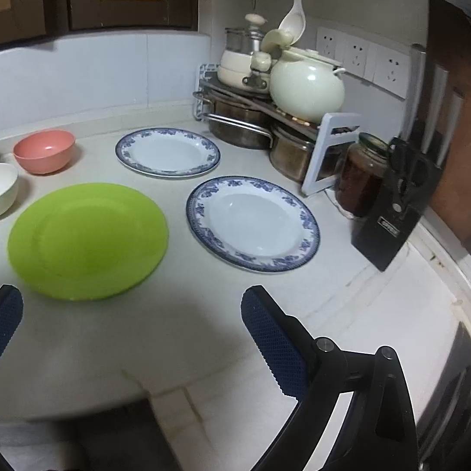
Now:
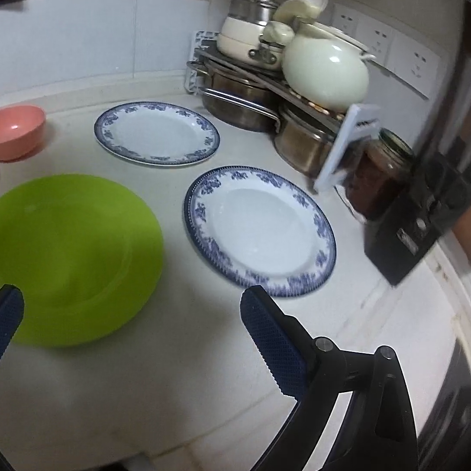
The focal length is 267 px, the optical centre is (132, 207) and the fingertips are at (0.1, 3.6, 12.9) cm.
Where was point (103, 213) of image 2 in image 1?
[121, 211]
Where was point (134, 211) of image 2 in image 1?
[145, 209]
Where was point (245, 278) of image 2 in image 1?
[234, 256]
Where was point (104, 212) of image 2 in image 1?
[122, 210]
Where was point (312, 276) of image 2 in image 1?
[295, 257]
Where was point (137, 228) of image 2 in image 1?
[148, 220]
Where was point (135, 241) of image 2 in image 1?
[145, 230]
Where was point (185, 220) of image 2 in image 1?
[187, 216]
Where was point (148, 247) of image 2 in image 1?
[155, 233]
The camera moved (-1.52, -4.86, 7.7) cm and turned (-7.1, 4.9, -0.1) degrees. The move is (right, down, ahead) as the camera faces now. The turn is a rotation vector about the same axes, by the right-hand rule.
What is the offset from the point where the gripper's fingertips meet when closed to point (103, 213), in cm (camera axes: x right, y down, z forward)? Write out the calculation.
Same point in image 1: (121, 211)
Lens distortion: small
With the camera's turn undone = (121, 211) rotated by (7.1, -4.9, 0.1) degrees = (98, 178)
Parallax in y = 178 - 213 = -35 px
Pixels from centre = 178 - 207 = -29 px
Depth = (focal length * move down - pixels from centre * move ahead) / parallax = (267 * (-4.86) - (-29) * 7.7) / (-35) = (-1297.62 - (-223.3)) / (-35) = -1074.32 / (-35) = 30.7 cm
Right of the camera = (x - centre x) * depth / focal length = (103 - 132) * 30.7 / 267 = -3.3 cm
Down from the camera = (y - centre y) * depth / focal length = (213 - 207) * 30.7 / 267 = 0.7 cm
From the fingertips = (right, down, depth) - fingertips = (-3.3, 0.7, 30.7) - (0.1, 3.6, 12.9) = (-3.4, -2.9, 17.8) cm
Between the fingers? no
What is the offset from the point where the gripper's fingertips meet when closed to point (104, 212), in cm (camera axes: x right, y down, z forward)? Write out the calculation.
Same point in image 1: (122, 210)
Lens distortion: small
With the camera's turn undone = (122, 210) rotated by (7.1, -4.9, 0.1) degrees = (99, 177)
Parallax in y = 177 - 212 = -35 px
Pixels from centre = 177 - 207 = -30 px
Depth = (focal length * move down - pixels from centre * move ahead) / parallax = (267 * (-4.86) - (-30) * 7.7) / (-35) = (-1297.62 - (-231)) / (-35) = -1066.62 / (-35) = 30.5 cm
Right of the camera = (x - centre x) * depth / focal length = (104 - 132) * 30.5 / 267 = -3.2 cm
Down from the camera = (y - centre y) * depth / focal length = (212 - 207) * 30.5 / 267 = 0.6 cm
From the fingertips = (right, down, depth) - fingertips = (-3.2, 0.6, 30.5) - (0.1, 3.6, 12.9) = (-3.3, -3.0, 17.6) cm
Between the fingers? no
